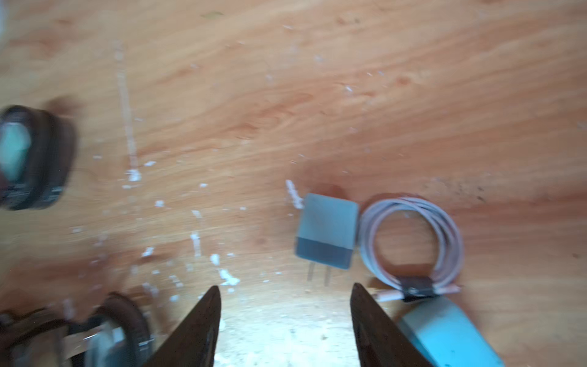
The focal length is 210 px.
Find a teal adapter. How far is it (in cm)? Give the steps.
Position in the image: (326, 235)
Opposite edges: (298, 225), (356, 236)
Apparent size = sqrt((356 - 298)^2 + (236 - 225)^2) = 59 px
Real size: about 4.2 cm
Distance from the camera = focal length * real size / apparent size = 210 * 4.2 / 59 = 14.9 cm
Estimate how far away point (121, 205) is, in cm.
21.7
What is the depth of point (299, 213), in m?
0.181
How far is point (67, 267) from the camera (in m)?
0.218
